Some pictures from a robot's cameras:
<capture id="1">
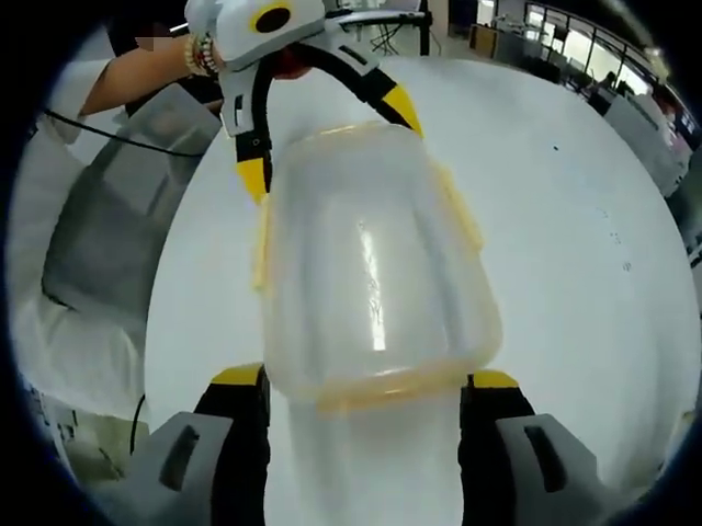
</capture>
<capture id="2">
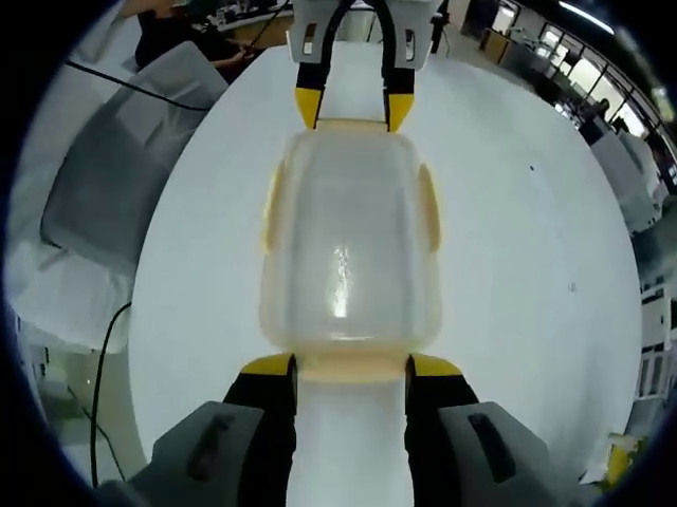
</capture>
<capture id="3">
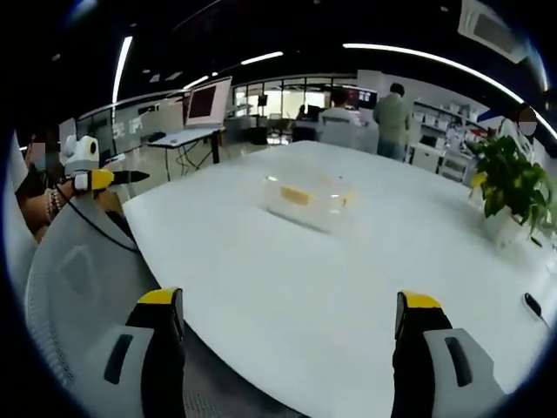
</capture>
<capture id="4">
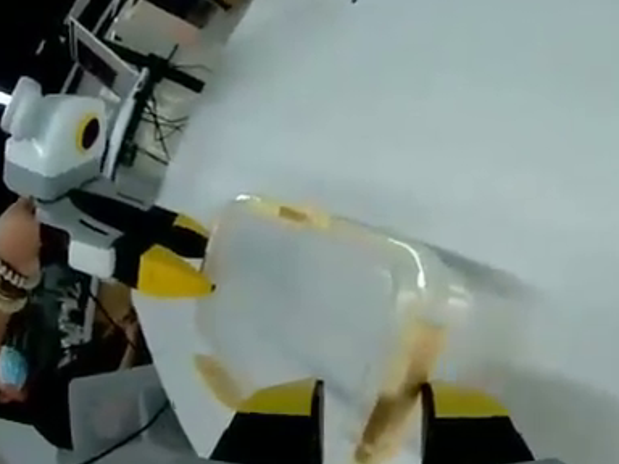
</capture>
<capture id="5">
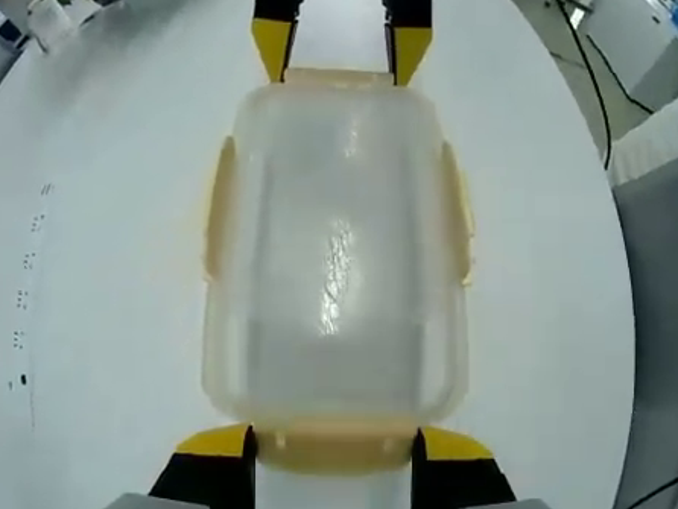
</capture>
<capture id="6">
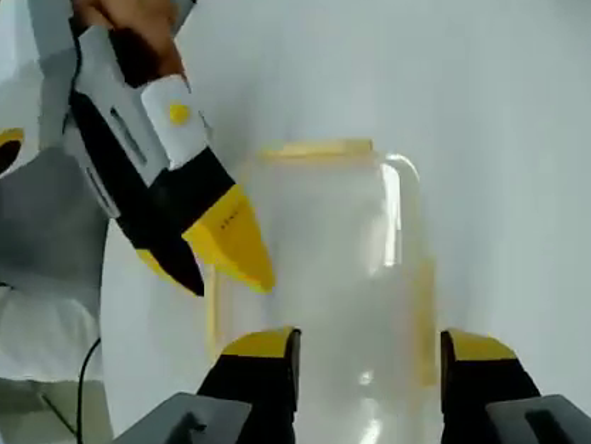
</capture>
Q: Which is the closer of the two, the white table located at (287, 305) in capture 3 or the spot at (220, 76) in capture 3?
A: white table located at (287, 305) in capture 3
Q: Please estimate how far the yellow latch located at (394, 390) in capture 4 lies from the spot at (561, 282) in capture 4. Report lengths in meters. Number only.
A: 0.096
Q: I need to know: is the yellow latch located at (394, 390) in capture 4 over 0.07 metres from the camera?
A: yep
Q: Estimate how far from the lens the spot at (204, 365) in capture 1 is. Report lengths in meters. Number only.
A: 0.162
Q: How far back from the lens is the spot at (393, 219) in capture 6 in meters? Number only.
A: 0.204
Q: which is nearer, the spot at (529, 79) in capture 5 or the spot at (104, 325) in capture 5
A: spot at (104, 325) in capture 5
